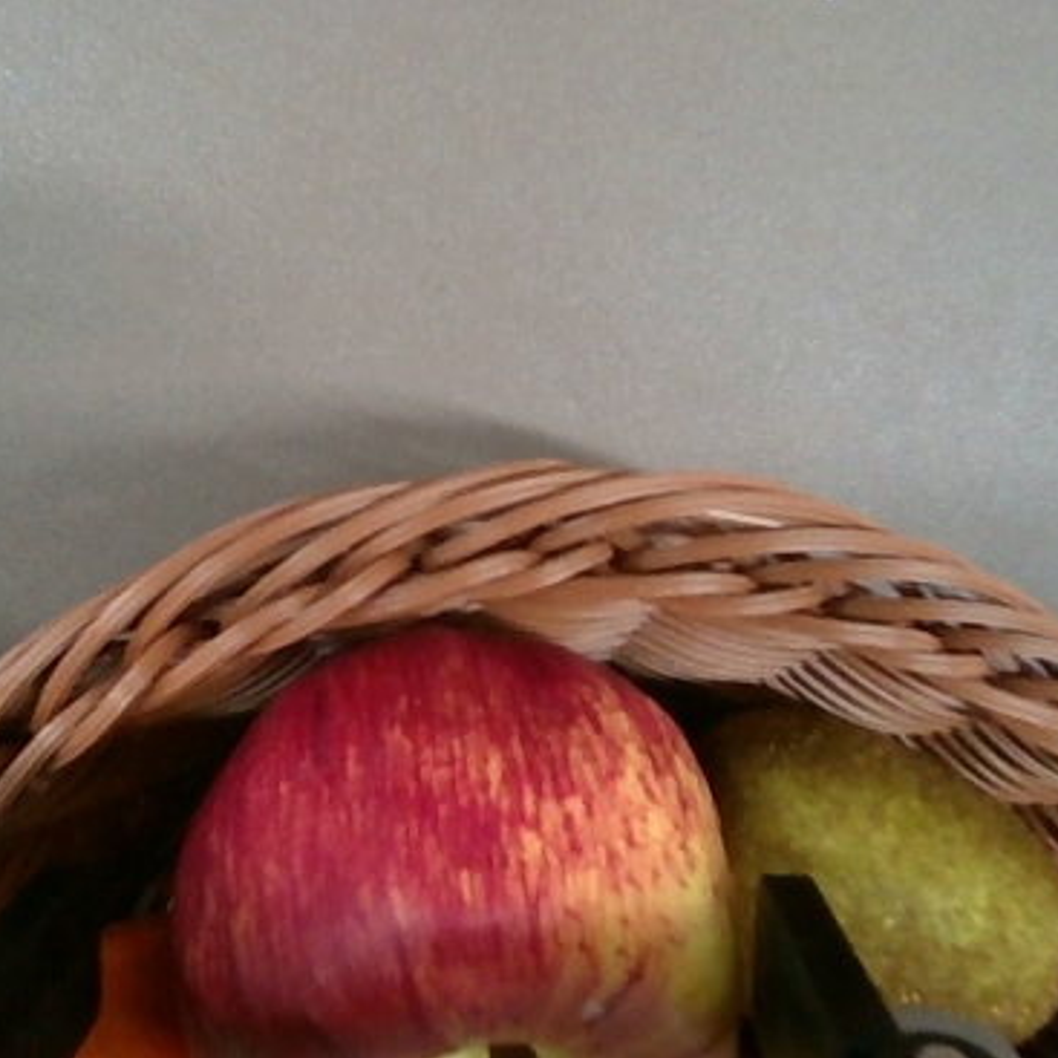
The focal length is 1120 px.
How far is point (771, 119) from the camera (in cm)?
19.8
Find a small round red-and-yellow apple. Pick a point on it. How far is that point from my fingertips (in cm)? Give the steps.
Where the fingertips would meet: pixel (429, 939), depth ≈ 16.4 cm
Small round red-and-yellow apple: pixel (454, 923), depth ≈ 11.6 cm
Ahead = object depth - fingertip depth = 11.6 - 16.4 = -4.8 cm
Right of the fingertips ≈ 0.6 cm
Down from the fingertips ≈ -2.0 cm
Straight-line distance = √(ahead² + right² + down²) = √((-4.8)² + 0.6² + (-2.0)²) = 5.2 cm
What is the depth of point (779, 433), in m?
0.21
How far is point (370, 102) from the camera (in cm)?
19.1
